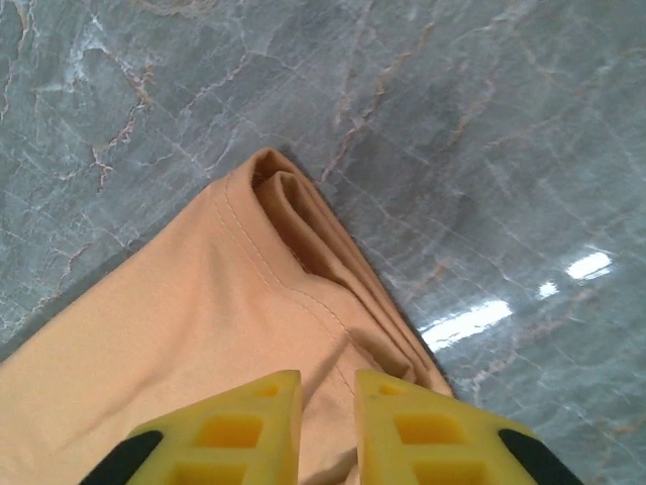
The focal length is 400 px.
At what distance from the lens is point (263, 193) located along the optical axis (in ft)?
0.410

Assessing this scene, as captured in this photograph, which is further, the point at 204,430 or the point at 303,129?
the point at 303,129

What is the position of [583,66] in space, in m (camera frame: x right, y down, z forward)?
(0.070, -0.047, 0.106)

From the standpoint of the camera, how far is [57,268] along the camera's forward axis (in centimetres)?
15.9

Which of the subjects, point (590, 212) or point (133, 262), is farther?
point (133, 262)

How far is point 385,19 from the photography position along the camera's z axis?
0.368ft

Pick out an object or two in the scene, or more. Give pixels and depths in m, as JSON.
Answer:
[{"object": "hem", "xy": [260, 261], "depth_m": 0.130}]

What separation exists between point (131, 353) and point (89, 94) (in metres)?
0.098

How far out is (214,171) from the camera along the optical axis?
0.135 metres

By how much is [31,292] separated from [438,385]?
0.554ft

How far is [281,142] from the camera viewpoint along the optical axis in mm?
128

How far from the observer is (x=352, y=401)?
0.458ft

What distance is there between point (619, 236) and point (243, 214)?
114 millimetres

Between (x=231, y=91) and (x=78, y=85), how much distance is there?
0.186 feet

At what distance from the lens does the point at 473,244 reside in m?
0.125

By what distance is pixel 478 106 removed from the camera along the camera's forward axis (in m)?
0.114

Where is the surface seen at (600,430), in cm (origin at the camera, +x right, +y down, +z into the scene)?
(9.4, 6.6, 13.5)

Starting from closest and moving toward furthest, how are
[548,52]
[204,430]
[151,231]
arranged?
1. [204,430]
2. [548,52]
3. [151,231]
